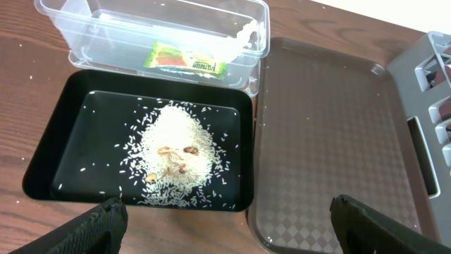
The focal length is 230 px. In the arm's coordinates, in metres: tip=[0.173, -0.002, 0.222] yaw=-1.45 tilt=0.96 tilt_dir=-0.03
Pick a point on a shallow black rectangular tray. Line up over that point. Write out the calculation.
Shallow black rectangular tray: at (99, 109)
Spot straight below the gripper: (189, 236)
Gap right in the image ≈ -0.153 m
Gap up in the image ≈ 0.176 m
Image right, in the arm's axes = (cos(yaw), sin(yaw)) = (cos(-1.45), sin(-1.45)) = (0.121, -0.993)
Image up, in the arm's axes = (-sin(yaw), cos(yaw)) = (0.993, 0.121)
Move = gap right * image right + gap up * image up = -0.153 * (0.121, -0.993) + 0.176 * (0.993, 0.121) = (0.156, 0.173) m
Goal = tip + move = (0.173, -0.002) + (0.156, 0.173) = (0.329, 0.171) m
Distance to move = sqrt(0.156^2 + 0.173^2) = 0.233 m
Lined up to begin with (within 0.02 m)? 0.233 >= 0.02, so no
